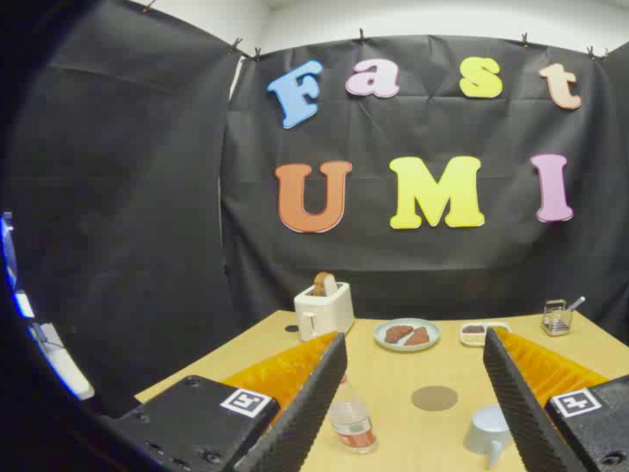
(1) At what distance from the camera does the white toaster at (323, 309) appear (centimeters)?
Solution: 76.5
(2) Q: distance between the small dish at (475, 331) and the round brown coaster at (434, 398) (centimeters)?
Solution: 35.3
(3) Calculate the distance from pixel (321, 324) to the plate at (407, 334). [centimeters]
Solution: 26.1
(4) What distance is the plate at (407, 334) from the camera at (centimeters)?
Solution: 77.1
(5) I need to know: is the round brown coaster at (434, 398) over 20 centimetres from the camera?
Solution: yes
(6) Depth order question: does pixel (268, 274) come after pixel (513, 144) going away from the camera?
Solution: yes
